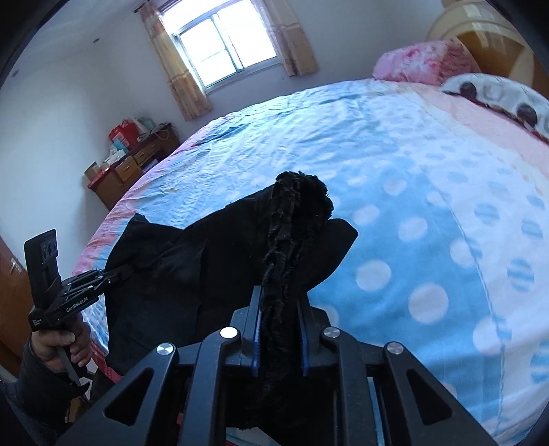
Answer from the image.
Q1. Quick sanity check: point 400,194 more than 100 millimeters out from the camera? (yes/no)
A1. yes

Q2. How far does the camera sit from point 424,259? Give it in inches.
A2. It's roughly 5.6 inches from the lens.

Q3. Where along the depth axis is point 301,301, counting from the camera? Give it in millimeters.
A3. 93 millimeters.

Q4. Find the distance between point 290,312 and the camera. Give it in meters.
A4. Maybe 0.089 meters.

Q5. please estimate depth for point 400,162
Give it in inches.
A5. Depth: 10.1 inches.

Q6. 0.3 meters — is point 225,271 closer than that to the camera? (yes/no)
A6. yes

